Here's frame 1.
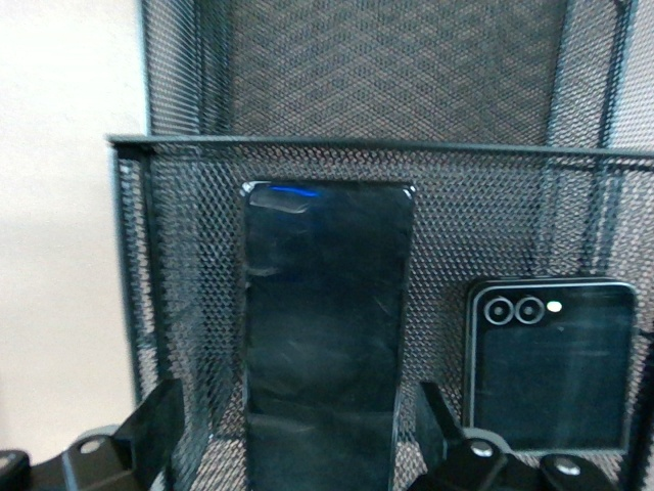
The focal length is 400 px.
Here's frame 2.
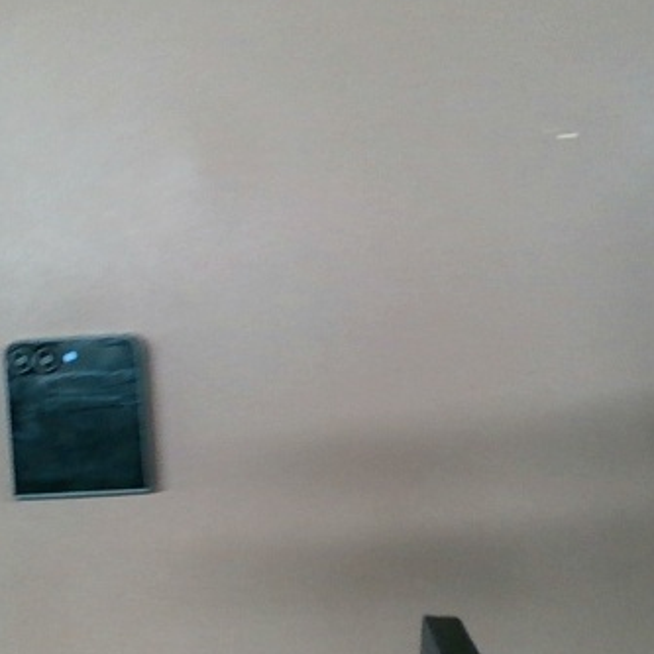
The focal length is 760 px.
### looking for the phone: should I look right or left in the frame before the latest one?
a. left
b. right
b. right

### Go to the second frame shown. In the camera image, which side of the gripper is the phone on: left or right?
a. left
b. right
a. left

